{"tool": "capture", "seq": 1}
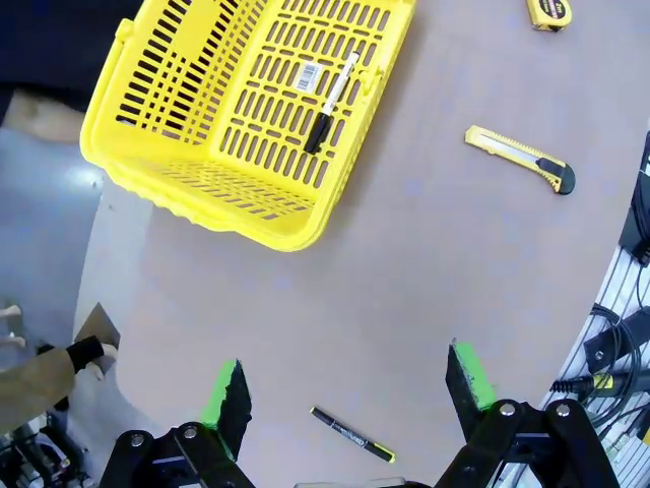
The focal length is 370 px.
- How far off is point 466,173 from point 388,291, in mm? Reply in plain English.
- Going straight from point 388,291 to point 466,173 covers 165 mm.
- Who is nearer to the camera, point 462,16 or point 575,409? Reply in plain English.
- Comparing point 462,16 and point 575,409, the smaller distance from the camera belongs to point 575,409.
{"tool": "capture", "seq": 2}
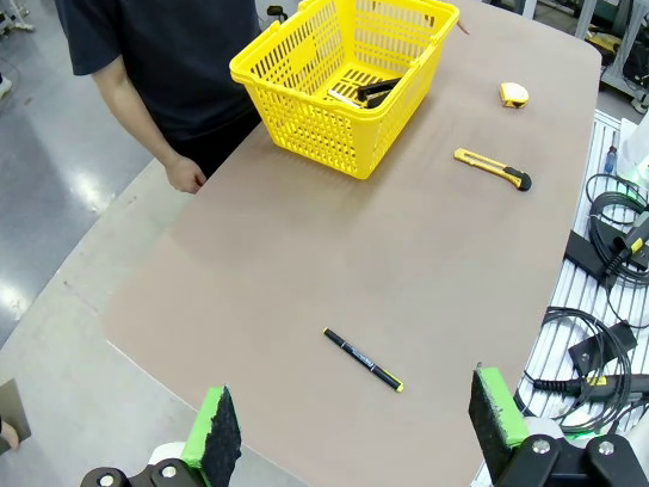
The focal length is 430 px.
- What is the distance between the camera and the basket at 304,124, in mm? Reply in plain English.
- The basket at 304,124 appears at a camera distance of 637 mm.
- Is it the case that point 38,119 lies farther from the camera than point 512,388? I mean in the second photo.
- Yes.
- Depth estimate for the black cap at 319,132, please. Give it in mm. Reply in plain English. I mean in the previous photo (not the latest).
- The camera is separated from the black cap at 319,132 by 414 mm.
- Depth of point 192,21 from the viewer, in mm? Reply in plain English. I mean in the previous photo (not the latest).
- Point 192,21 is at a depth of 331 mm.
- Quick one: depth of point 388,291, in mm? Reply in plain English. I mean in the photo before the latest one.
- The z-distance from the camera to point 388,291 is 424 mm.
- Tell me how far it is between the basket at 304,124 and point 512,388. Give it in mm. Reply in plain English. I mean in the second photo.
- Taking depth into account, the basket at 304,124 and point 512,388 are 484 mm apart.
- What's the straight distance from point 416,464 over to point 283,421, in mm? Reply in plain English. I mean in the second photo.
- The direct distance between point 416,464 and point 283,421 works out to 182 mm.
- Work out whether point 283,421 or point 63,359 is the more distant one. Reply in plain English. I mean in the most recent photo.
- Ranking point 283,421 and point 63,359 by depth, the farther comes out as point 63,359.
